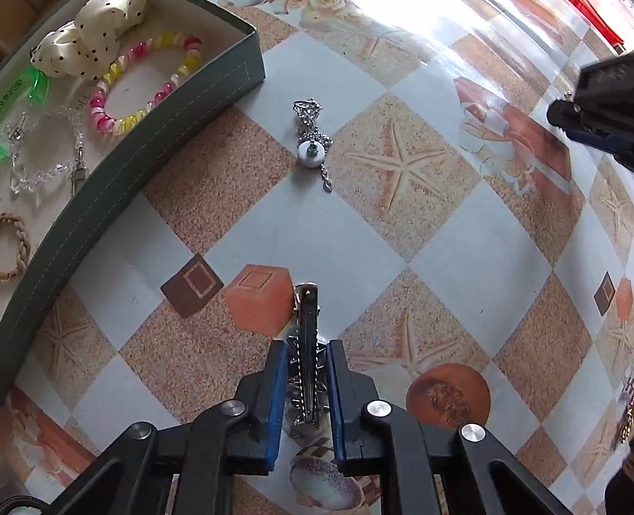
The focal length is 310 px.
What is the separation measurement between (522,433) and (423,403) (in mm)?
76

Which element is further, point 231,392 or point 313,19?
point 313,19

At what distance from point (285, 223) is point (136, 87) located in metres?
0.122

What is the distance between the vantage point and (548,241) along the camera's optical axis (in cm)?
13.7

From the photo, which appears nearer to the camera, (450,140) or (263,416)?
(263,416)

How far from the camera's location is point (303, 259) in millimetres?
132

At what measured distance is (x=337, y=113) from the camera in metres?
0.140

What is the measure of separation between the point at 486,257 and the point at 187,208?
146 millimetres

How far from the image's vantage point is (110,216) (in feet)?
0.409

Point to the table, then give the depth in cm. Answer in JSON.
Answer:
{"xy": [453, 240], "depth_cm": 13.5}

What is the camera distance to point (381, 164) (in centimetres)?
13.8

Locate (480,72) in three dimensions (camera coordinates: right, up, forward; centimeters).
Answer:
(10.4, 11.9, 14.8)

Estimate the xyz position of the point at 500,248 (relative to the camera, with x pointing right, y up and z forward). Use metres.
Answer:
(0.093, 0.006, 0.136)

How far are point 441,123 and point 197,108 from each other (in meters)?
0.122

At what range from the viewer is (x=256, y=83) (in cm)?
14.0

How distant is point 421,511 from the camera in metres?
0.041

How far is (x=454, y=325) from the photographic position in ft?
0.429

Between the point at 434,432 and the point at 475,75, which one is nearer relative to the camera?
the point at 434,432
